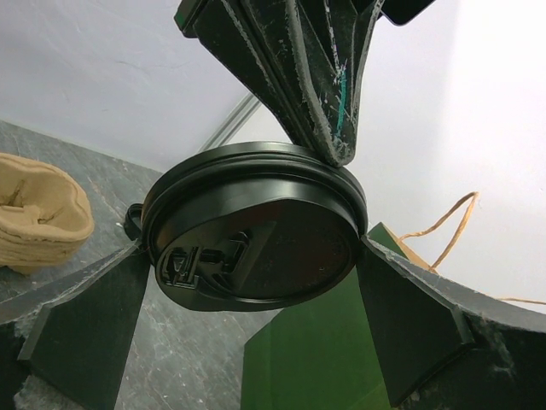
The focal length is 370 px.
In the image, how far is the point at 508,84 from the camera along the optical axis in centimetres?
64.6

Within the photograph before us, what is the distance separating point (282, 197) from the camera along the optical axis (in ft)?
0.372

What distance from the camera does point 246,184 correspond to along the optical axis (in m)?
0.115

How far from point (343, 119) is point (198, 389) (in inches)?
15.33

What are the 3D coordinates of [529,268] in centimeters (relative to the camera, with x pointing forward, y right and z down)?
(59.2, 40.0, 10.0)

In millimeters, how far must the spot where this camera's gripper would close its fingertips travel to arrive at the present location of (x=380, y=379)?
228

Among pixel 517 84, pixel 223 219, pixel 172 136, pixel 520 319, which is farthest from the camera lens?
pixel 172 136

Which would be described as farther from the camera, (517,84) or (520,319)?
(517,84)

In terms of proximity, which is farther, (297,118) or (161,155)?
(161,155)

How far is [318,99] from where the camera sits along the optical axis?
124 mm

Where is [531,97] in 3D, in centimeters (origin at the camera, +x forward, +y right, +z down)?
(62.8, 42.7, -17.7)

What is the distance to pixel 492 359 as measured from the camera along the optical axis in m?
0.066

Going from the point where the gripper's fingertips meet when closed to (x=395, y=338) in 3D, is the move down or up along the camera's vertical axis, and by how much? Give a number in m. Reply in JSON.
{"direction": "down", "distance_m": 0.022}

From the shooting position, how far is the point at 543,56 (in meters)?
0.630

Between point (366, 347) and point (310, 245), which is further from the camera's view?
point (366, 347)

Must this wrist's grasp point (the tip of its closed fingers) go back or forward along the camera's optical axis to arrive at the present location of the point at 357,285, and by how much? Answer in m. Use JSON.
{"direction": "forward", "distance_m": 0.272}

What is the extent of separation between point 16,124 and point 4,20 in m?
0.142

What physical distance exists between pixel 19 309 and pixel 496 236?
0.688m

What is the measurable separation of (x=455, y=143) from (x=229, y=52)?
634 millimetres

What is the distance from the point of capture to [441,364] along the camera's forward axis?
8.4 cm

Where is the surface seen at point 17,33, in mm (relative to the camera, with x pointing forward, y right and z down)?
(509, -368, -246)

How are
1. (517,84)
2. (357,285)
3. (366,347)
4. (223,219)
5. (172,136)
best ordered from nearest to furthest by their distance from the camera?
(223,219)
(366,347)
(357,285)
(517,84)
(172,136)

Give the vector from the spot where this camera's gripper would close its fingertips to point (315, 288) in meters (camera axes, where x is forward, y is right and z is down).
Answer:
(0.004, 0.026, 0.017)

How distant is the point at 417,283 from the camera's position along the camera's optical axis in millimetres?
98

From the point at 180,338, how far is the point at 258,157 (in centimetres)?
40.0

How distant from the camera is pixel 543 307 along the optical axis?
22.68 inches

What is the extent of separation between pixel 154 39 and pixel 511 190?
0.656 metres
